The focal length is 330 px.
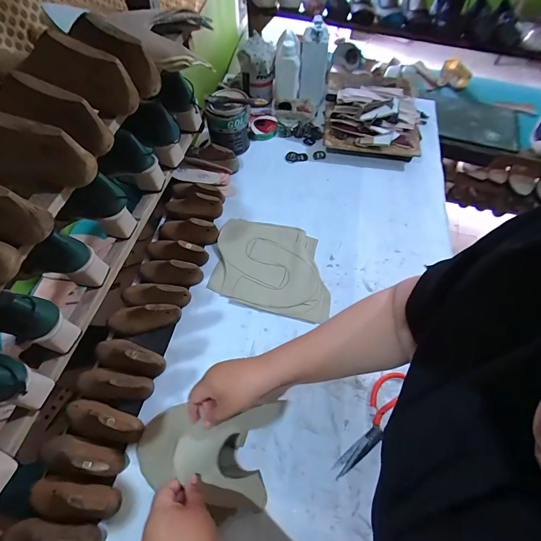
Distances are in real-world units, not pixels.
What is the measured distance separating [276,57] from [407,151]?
44.6 centimetres

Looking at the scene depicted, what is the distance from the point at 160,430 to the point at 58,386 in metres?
0.324

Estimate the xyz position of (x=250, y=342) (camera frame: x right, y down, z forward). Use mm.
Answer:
(-39, 143, 644)

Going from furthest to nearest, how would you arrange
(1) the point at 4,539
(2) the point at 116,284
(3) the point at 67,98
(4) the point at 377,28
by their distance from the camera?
(4) the point at 377,28
(2) the point at 116,284
(1) the point at 4,539
(3) the point at 67,98

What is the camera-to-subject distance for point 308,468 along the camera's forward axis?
53.8cm

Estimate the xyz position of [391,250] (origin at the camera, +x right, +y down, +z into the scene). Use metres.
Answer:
(0.282, -0.046, 0.760)

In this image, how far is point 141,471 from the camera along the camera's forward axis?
1.727ft

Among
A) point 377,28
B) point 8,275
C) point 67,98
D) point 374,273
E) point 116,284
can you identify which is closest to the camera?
point 8,275

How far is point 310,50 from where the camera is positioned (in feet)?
2.946

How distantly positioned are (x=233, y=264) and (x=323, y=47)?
2.222 feet

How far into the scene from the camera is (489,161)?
1259mm

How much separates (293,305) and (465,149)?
1005 mm

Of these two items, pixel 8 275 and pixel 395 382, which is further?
pixel 395 382

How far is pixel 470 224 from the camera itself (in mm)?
1653

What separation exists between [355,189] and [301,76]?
406mm

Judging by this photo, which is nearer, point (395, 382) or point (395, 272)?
point (395, 382)

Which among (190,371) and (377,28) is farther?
(377,28)

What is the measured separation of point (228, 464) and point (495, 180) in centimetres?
148.4

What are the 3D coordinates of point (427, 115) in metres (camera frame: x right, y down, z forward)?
(0.477, -0.471, 0.991)

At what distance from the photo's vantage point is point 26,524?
475 mm

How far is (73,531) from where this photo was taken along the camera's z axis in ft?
1.518

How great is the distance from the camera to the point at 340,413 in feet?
1.907

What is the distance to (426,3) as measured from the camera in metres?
1.010
